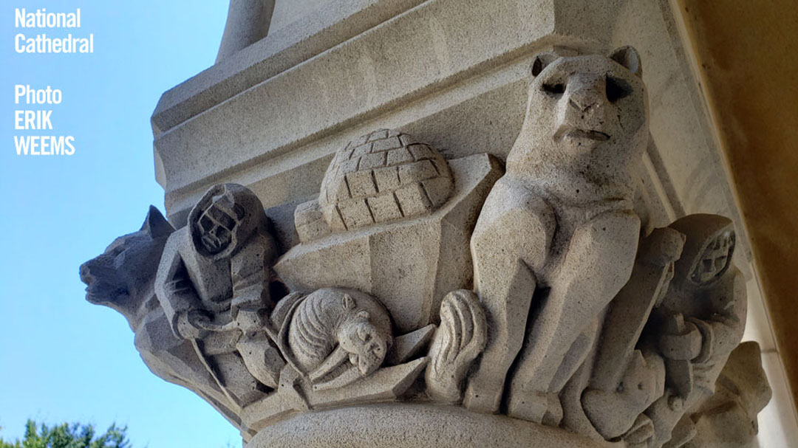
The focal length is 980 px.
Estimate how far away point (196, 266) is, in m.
1.418
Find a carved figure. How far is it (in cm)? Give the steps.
Position in the image: (559, 229)
Edge pixels: (511, 414), (601, 57)
Size in pixels = √((601 - 511)² + (414 - 57)²) = 368 px
True size ≈ 44.0 cm
Distance = focal length · true size / size in pixels = 980 · 44.0 / 368 = 117.2 cm
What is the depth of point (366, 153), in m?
1.300
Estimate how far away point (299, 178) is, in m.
1.536
